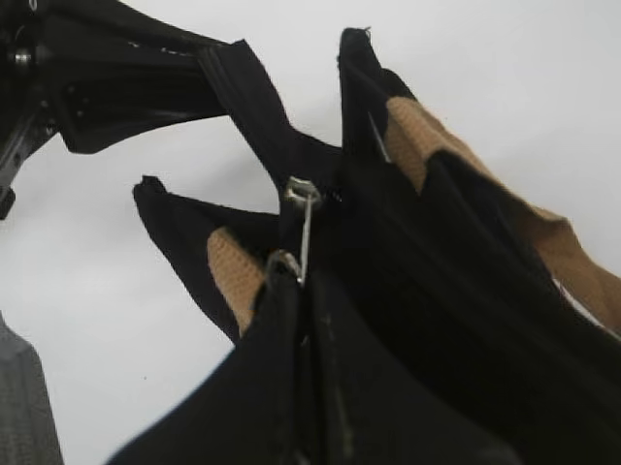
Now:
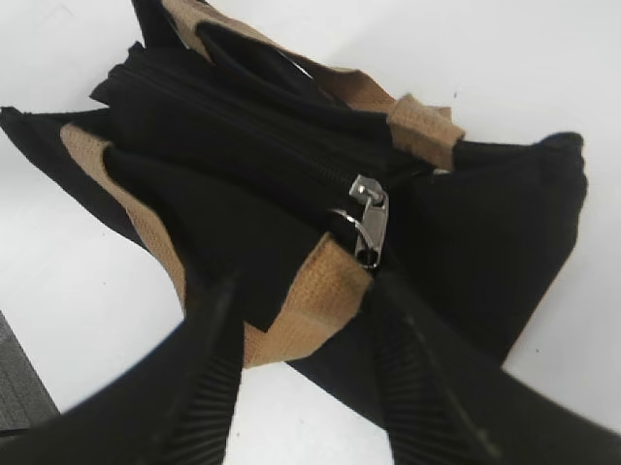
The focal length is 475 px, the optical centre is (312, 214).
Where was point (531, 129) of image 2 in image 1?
out of view
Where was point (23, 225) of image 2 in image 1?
[65, 265]
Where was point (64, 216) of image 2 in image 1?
[113, 266]
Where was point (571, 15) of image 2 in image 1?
out of view
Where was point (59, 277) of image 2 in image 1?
[90, 338]
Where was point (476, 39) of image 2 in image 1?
out of view
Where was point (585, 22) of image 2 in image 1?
out of view
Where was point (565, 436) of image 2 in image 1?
on the gripper
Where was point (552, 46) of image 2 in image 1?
out of view
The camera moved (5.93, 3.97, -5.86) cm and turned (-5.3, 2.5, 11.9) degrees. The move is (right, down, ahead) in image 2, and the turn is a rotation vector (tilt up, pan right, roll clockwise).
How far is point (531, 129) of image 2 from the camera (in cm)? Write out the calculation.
Match in image 1: out of view, so can't triangulate
Depth by eye ≈ 34.2 cm
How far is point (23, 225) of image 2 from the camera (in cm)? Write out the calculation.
Match in image 1: (65, 265)
Lens distortion: small
Corrected for the turn = (65, 265) rotated by (5.3, -2.5, -11.9) degrees = (53, 274)
Disparity in y = 274 − 225 = 49 px
Pixels from centre = 274 − 214 = 60 px
Depth = (focal length × move down − pixels from centre × move ahead) ÷ disparity = (475 × 3.97 − 60 × (-5.86)) ÷ 49 = (1885.75 − (-351.6)) ÷ 49 = 2237.35 ÷ 49 = 45.7 cm
